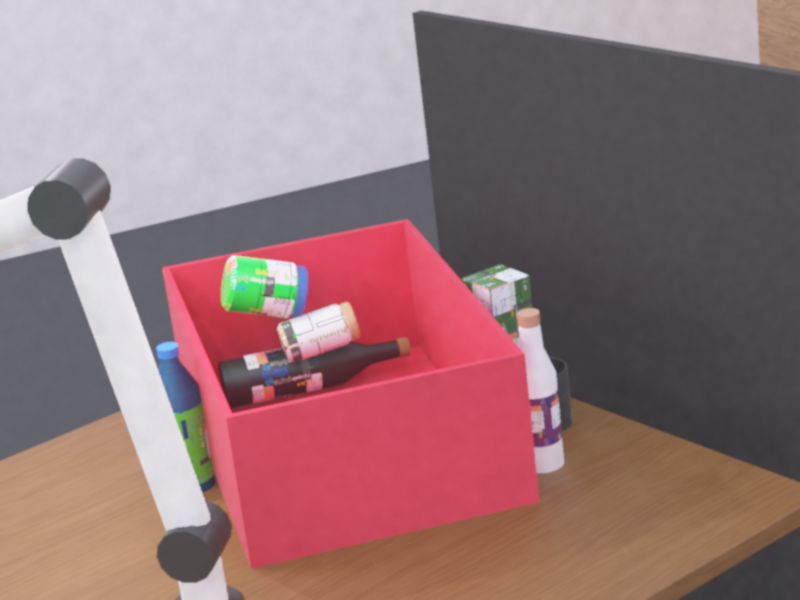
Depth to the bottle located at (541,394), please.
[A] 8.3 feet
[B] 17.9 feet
[A]
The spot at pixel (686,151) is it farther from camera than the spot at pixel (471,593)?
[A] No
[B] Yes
[B]
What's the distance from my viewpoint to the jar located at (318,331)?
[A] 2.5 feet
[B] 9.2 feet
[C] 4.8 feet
[B]
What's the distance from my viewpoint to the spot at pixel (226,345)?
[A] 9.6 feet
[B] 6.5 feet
[A]
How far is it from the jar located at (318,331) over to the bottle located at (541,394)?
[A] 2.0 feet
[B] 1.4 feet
[B]
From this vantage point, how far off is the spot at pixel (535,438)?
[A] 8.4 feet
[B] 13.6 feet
[A]
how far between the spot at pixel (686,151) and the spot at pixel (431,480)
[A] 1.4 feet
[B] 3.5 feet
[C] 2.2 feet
[C]
